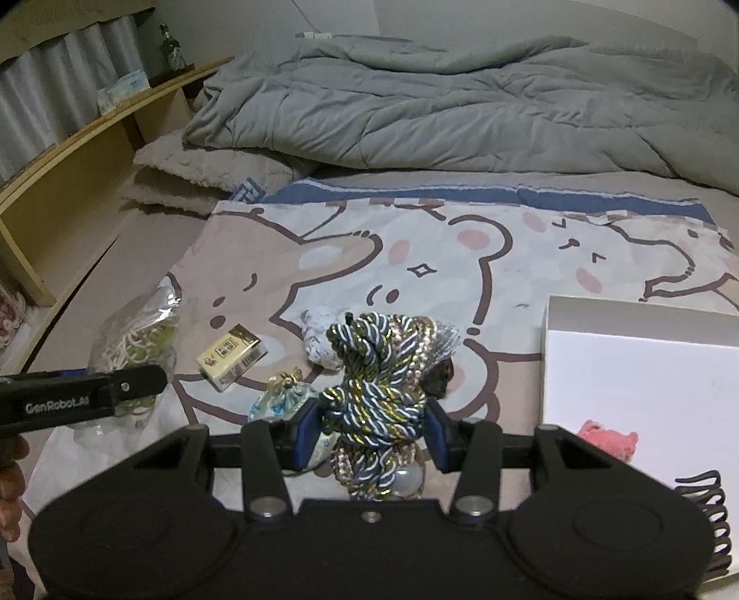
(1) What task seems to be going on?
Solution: Picking up small items and sorting them into a box
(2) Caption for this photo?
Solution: Gripper holding a striped cord bundle above a bed
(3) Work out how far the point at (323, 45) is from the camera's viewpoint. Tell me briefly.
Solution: Looks like 77.4 centimetres.
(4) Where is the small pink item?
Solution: The small pink item is in the open white box.
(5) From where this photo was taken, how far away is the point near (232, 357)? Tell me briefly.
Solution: The depth is 37.1 centimetres.
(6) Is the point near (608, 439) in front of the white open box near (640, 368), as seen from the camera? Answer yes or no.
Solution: yes
